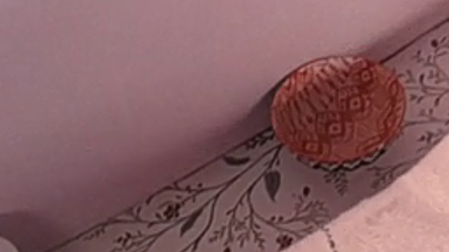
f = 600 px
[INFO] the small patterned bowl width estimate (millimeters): 116
